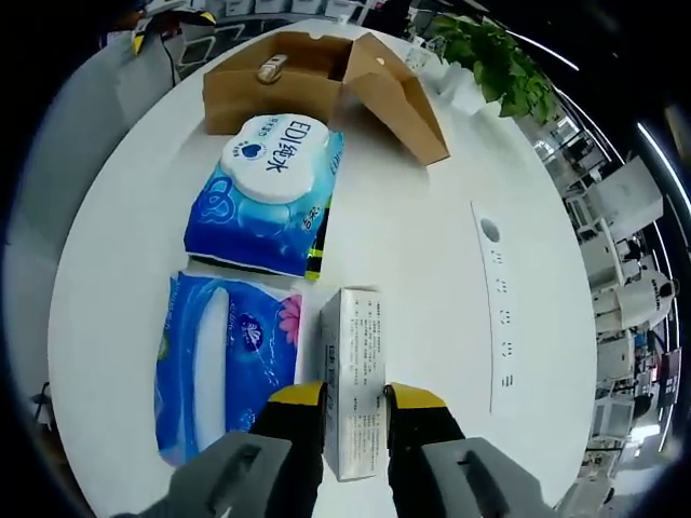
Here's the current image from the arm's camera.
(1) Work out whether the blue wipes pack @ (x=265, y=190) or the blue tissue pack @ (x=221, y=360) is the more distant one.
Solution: the blue wipes pack
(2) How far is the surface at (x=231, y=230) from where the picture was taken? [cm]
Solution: 12.7 centimetres
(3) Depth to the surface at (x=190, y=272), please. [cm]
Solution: 15.6 centimetres
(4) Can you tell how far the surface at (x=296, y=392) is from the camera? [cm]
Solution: 8.8 centimetres
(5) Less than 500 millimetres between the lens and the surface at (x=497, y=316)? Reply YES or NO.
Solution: YES
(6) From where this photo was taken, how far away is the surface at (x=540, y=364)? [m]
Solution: 0.256 metres
